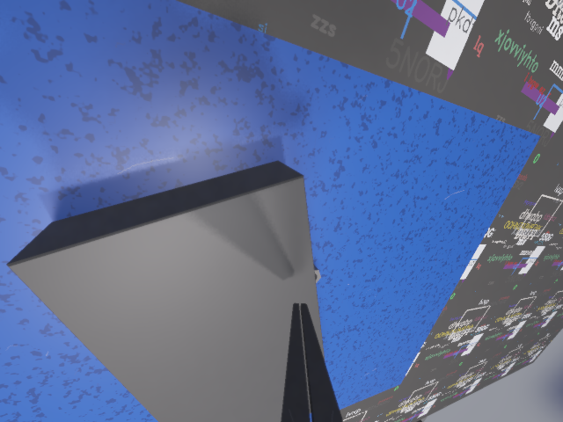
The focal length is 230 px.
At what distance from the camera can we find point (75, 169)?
108 millimetres

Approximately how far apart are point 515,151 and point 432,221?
0.12 m

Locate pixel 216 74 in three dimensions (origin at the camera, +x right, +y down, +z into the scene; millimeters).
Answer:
(-32, -68, 114)

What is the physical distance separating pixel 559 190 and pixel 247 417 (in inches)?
18.95

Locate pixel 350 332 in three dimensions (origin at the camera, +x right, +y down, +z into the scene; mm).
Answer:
(79, 139, 262)

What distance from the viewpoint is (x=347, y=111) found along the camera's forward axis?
0.489 feet

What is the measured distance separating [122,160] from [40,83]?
0.04 meters

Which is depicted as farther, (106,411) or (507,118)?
(507,118)

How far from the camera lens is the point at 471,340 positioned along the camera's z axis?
444 mm

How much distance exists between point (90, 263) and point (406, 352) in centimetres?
41.7

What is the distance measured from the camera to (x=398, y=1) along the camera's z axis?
13.4cm

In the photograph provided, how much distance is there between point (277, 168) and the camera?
0.13 metres

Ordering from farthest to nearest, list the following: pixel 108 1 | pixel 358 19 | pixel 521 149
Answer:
pixel 521 149 > pixel 358 19 > pixel 108 1

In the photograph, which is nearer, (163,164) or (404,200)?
(163,164)

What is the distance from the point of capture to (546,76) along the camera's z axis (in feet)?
0.69

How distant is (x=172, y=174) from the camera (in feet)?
0.41

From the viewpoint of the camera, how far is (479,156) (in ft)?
0.73

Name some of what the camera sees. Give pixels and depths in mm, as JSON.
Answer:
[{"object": "box", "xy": [186, 291], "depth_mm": 115}]
